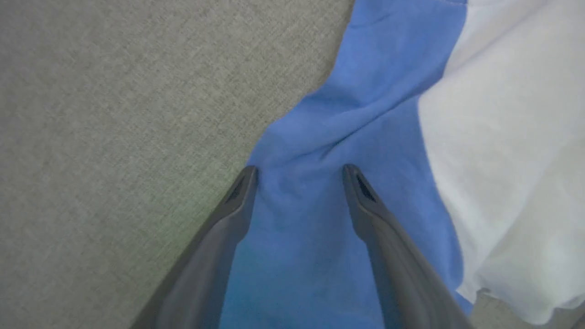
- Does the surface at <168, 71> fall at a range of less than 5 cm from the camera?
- No
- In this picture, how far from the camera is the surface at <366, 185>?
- Approximately 9.1 cm.
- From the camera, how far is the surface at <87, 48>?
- 9.3 cm.
